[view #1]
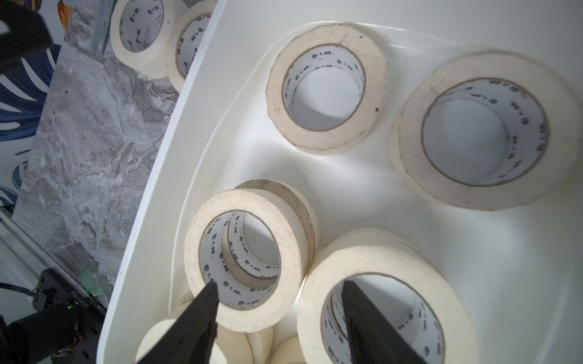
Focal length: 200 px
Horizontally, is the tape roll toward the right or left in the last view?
right

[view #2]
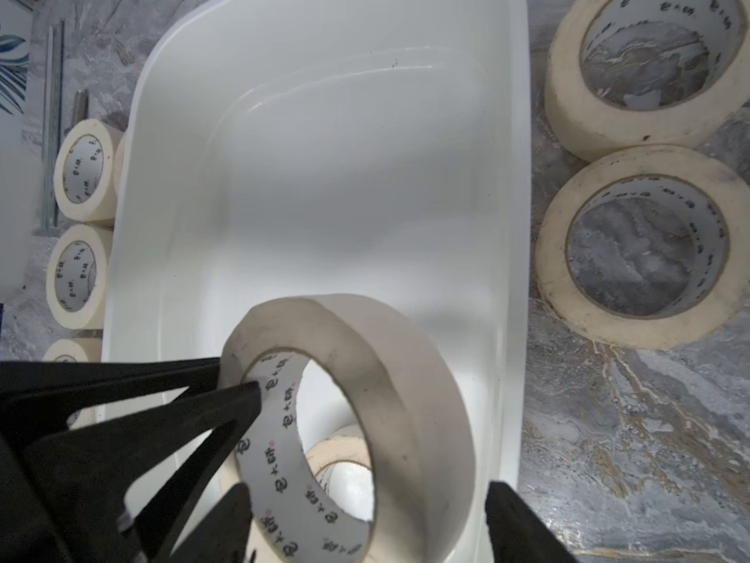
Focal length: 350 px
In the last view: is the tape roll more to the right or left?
right

